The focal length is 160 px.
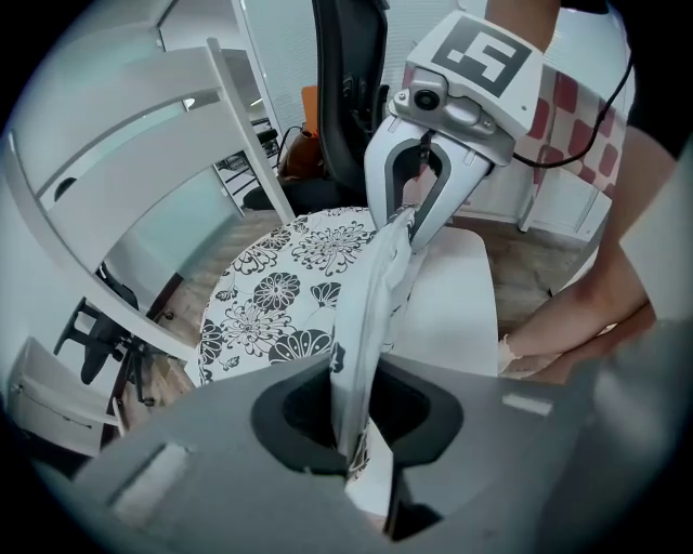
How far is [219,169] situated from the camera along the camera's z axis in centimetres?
123.2

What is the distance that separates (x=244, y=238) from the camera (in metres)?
1.259

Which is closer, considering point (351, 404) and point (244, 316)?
point (351, 404)

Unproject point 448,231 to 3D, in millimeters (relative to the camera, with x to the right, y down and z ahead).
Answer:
(178, -77, 257)

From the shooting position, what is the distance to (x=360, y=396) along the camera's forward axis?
0.072m

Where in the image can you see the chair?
(130, 118)

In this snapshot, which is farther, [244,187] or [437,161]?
[244,187]

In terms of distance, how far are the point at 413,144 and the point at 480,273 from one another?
18.9cm

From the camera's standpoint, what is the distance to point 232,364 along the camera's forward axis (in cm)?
17.0

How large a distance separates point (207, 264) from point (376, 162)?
5.291ft

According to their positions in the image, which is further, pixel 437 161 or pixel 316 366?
pixel 437 161

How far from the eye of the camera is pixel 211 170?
3.807 ft

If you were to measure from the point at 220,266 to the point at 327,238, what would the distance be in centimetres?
124.2

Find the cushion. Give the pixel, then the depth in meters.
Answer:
[283, 303], 0.221 meters

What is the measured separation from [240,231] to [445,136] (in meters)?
1.714

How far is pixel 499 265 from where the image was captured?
2.136 ft

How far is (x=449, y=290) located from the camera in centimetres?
18.2

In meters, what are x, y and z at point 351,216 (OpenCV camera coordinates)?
(0.005, -0.111, 0.305)

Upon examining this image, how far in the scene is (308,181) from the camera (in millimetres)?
487
